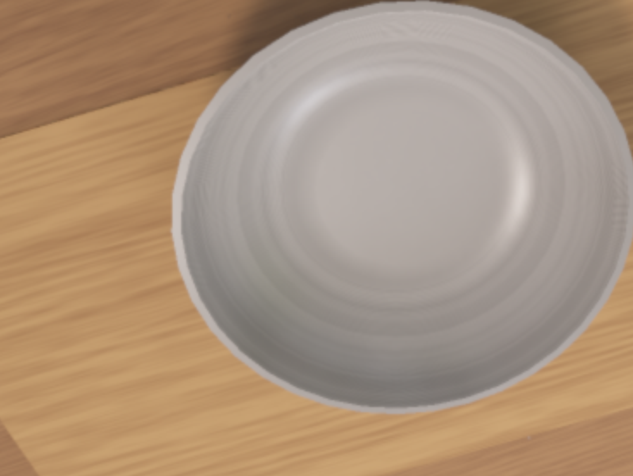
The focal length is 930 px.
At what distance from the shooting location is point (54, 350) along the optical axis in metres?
0.397

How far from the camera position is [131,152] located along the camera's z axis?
1.162 feet

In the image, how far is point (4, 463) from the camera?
0.429 meters

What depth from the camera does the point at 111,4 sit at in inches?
13.00

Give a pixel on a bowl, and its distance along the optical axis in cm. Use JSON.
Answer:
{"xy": [404, 207], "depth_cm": 36.1}

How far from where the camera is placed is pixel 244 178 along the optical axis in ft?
1.131

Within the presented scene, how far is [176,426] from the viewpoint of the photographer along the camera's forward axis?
418mm

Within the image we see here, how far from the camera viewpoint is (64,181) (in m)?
0.360
